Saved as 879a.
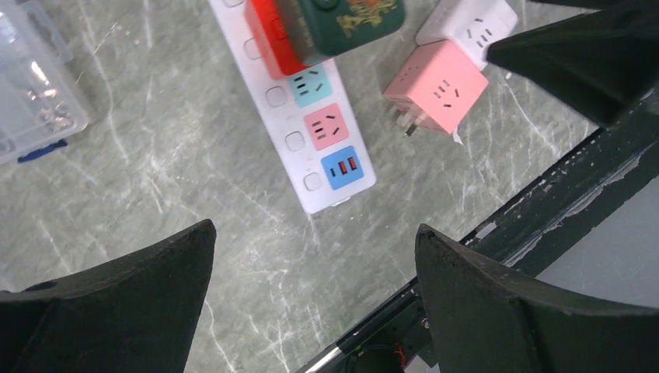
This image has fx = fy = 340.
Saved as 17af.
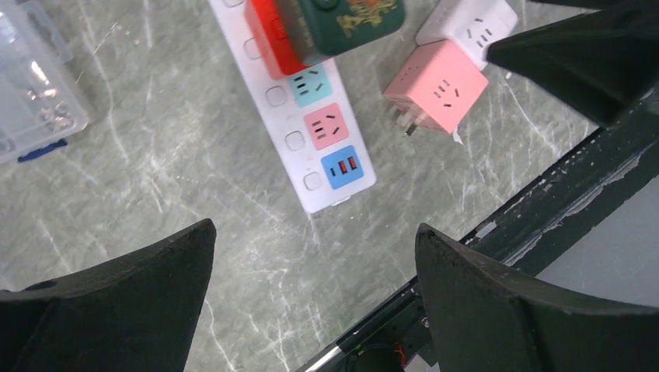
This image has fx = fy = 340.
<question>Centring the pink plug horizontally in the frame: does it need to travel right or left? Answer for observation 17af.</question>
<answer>left</answer>
